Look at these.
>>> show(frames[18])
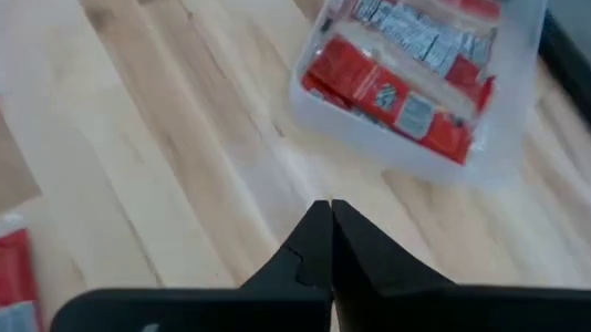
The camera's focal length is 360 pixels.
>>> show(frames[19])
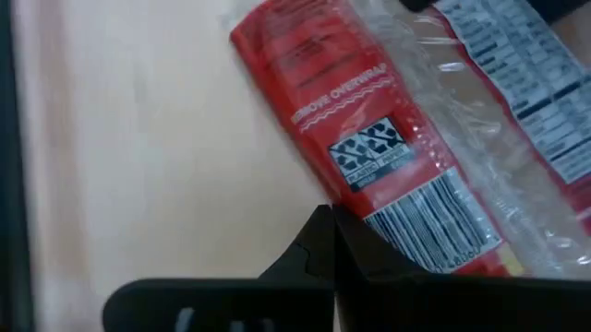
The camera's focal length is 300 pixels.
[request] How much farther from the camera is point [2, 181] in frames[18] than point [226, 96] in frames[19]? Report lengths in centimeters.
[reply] 12.3 centimeters
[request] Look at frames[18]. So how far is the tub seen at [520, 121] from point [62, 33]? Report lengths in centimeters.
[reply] approximately 43.7 centimeters
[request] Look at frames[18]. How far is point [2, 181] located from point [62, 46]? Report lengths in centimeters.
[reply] approximately 11.4 centimeters
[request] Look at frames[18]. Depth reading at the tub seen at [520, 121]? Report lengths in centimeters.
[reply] approximately 37.0 centimeters
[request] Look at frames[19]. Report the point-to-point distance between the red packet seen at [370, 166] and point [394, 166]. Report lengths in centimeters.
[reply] approximately 0.9 centimeters
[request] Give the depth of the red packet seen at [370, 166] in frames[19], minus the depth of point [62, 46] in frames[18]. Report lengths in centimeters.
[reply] -17.6 centimeters
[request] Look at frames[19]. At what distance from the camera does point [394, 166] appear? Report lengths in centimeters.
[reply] approximately 10.7 centimeters
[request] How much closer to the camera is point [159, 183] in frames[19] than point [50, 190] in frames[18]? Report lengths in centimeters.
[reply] 13.5 centimeters
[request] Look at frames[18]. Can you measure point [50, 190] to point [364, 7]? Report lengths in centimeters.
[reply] approximately 30.1 centimeters
